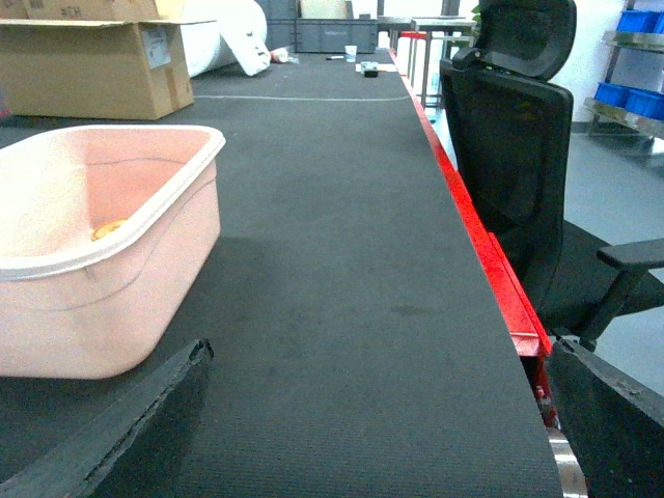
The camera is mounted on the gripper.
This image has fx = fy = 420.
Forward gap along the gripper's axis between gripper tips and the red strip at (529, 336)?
about 25.5 centimeters
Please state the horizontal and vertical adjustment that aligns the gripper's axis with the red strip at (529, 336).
18.5 centimeters right / 21.3 centimeters down
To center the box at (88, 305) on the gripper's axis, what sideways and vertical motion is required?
19.2 centimeters left / 10.9 centimeters down
